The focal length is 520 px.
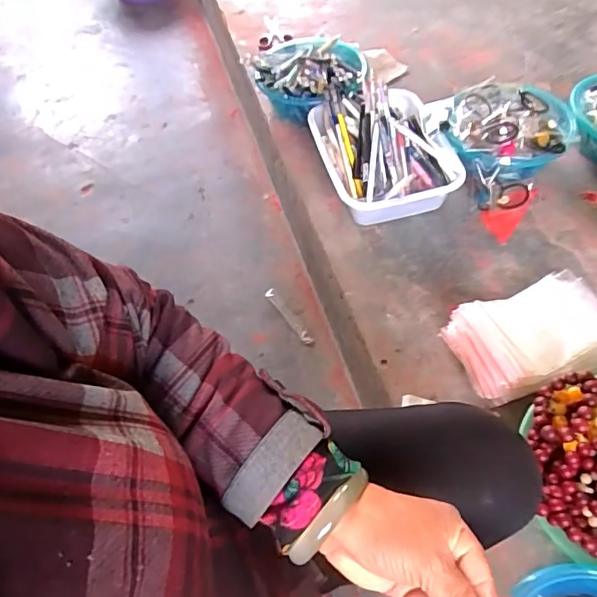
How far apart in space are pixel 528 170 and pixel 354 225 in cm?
30.0

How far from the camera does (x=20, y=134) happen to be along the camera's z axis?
60.60 inches

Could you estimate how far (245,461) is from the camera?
0.34 meters

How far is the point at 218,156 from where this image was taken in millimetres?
1345

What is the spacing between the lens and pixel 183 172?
1.33 meters

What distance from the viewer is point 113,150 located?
54.80 inches

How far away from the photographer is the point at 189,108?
1530 millimetres

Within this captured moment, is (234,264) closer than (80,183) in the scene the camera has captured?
Yes

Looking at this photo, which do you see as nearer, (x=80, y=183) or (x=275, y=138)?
(x=275, y=138)

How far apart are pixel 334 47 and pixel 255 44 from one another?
32.9cm

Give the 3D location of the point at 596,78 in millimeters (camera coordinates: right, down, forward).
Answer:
(541, -397, 963)

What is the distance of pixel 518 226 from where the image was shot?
88.3 centimetres

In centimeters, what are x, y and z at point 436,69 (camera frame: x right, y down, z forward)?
(30.5, -50.5, 117.1)

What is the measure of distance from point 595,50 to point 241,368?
48.50 inches

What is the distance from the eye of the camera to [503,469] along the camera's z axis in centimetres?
44.5

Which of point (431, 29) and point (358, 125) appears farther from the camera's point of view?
point (431, 29)

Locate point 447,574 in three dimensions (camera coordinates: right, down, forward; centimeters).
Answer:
(9.0, 16.7, 30.8)

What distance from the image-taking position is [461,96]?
95.4 centimetres

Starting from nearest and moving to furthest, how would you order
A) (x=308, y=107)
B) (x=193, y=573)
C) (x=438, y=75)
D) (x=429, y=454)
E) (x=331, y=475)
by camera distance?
(x=193, y=573), (x=331, y=475), (x=429, y=454), (x=308, y=107), (x=438, y=75)

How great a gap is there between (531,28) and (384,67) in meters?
0.38

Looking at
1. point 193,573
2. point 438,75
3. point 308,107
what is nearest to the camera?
point 193,573

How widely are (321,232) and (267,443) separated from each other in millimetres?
605

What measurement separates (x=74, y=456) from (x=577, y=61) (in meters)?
1.32
